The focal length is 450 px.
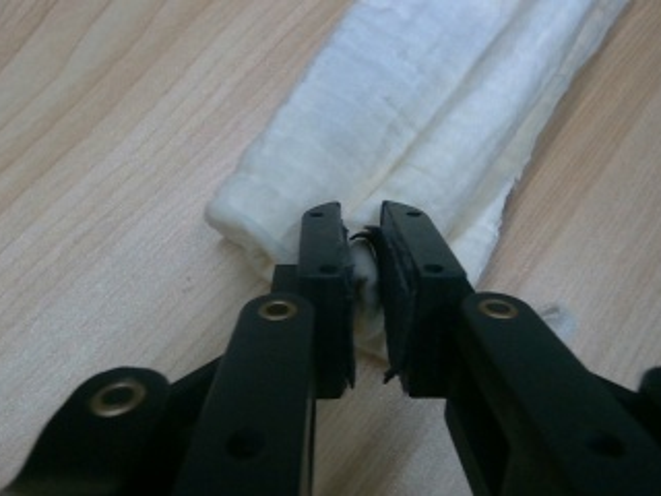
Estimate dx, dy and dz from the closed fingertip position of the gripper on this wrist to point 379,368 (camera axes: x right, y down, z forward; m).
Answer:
(0.003, 0.028, 0.000)

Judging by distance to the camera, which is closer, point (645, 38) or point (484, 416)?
point (484, 416)

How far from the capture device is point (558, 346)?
6.4 centimetres

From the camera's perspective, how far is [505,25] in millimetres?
131

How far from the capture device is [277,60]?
0.481 ft

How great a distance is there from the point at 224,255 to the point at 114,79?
7.1 centimetres

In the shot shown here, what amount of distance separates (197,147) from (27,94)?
0.057 meters

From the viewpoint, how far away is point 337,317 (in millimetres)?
79

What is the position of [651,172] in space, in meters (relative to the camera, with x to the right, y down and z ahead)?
(0.100, -0.023, 0.139)

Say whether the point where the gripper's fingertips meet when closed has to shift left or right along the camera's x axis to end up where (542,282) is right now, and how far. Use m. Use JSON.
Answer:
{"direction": "right", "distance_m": 0.049}

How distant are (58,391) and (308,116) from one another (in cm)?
9.3

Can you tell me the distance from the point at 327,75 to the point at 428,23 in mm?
35

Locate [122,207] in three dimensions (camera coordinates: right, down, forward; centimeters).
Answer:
(-5.8, -1.1, 12.5)

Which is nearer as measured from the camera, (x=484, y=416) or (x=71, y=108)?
(x=484, y=416)

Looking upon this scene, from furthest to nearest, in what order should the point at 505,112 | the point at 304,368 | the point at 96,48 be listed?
the point at 96,48
the point at 505,112
the point at 304,368

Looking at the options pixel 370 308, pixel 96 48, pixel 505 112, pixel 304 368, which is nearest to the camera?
pixel 304 368

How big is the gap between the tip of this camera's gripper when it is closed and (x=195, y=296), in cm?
4.7

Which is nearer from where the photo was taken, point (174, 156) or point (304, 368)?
point (304, 368)

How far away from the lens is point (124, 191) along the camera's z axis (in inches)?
5.01

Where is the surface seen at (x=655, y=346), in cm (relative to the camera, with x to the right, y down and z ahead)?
(8.7, 2.6, 11.9)

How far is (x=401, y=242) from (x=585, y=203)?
0.077 meters

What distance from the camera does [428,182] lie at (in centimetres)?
11.5

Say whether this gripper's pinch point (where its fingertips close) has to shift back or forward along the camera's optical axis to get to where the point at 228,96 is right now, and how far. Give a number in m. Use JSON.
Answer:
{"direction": "forward", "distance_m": 0.029}

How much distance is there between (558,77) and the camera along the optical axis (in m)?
0.144

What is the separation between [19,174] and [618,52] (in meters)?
0.198

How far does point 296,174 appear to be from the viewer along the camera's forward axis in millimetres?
114

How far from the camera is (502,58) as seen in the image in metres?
0.127
